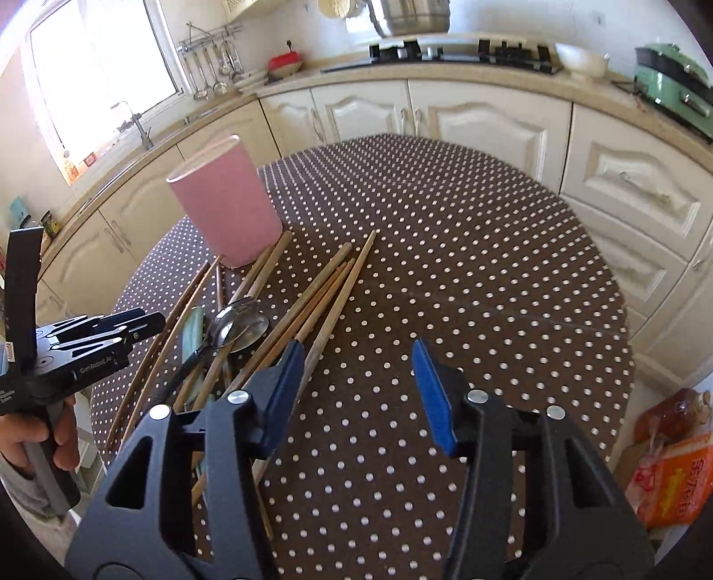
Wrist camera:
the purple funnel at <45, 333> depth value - no purple funnel visible
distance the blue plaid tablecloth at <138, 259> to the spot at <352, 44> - not visible
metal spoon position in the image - <236, 326>
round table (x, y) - <468, 250>
